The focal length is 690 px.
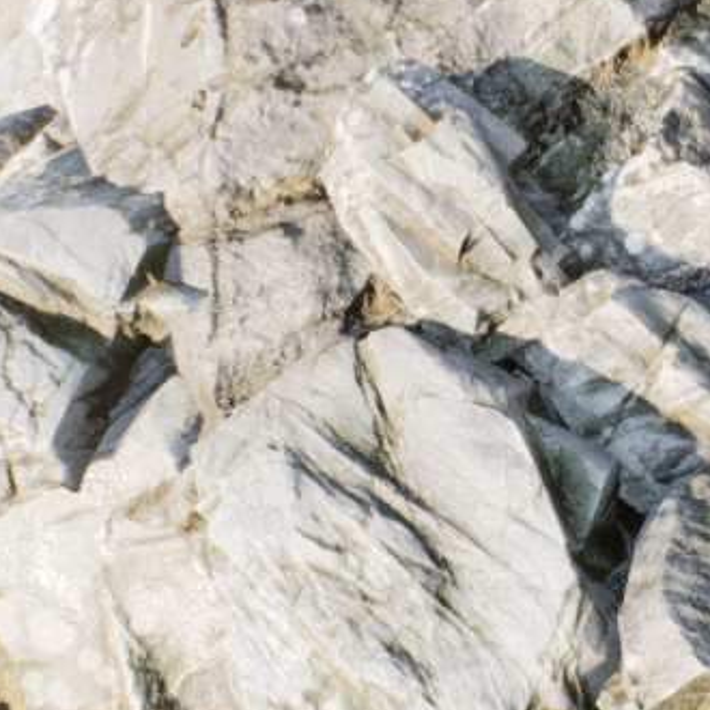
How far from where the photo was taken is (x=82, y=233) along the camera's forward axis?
11.7 metres

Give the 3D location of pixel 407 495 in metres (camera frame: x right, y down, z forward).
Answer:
(0.66, 1.70, 8.09)

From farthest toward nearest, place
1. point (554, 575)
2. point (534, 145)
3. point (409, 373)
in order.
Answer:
point (534, 145) → point (409, 373) → point (554, 575)

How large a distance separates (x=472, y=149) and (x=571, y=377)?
3.23 meters

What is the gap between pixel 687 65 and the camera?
32.8 feet

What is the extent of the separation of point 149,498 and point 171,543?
31.3 inches

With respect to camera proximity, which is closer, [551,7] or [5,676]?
[5,676]

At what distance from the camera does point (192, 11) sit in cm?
1324

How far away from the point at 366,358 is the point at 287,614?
3627 mm

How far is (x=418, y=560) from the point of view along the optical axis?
749cm

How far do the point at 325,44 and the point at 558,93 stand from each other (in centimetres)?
402

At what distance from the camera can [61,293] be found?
11.7m

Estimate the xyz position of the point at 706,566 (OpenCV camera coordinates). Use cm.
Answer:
(332, 200, 597)

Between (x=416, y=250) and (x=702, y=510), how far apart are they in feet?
16.2

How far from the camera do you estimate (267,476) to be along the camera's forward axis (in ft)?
29.6

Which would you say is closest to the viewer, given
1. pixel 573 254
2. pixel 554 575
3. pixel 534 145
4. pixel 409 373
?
pixel 554 575

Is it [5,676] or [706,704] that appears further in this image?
[5,676]

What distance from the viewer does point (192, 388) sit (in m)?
11.0

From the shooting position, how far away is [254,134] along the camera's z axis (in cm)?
1183

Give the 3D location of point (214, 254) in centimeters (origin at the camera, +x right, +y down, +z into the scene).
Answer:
(-211, -150, 1128)

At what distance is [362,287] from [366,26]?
188 inches

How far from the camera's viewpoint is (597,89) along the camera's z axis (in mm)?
10407

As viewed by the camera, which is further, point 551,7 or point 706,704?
point 551,7
